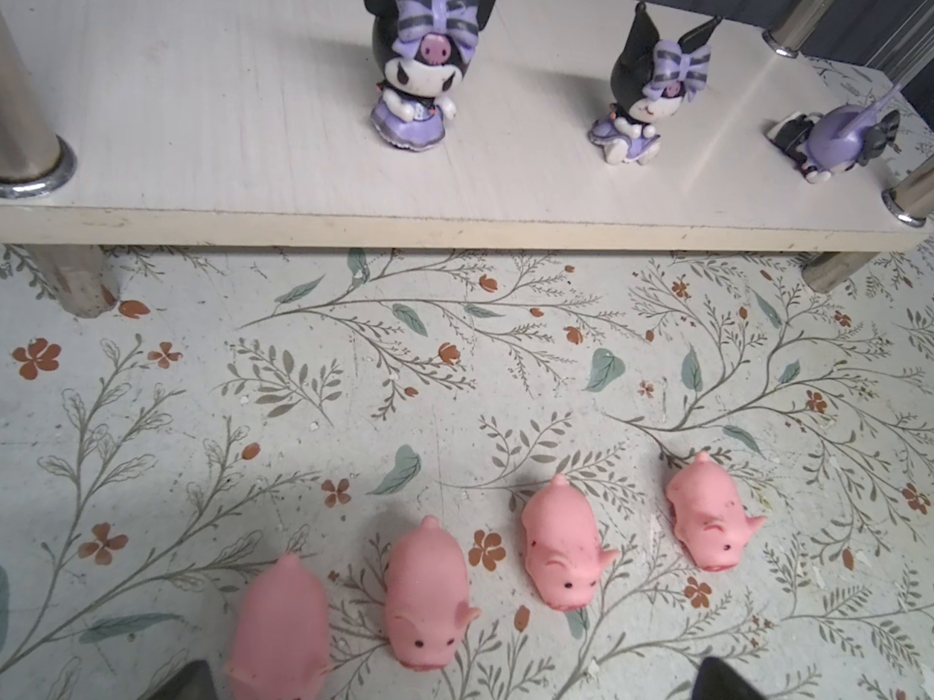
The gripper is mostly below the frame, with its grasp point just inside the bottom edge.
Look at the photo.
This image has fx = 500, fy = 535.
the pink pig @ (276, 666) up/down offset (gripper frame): down: 51 millimeters
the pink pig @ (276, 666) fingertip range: 86 millimeters
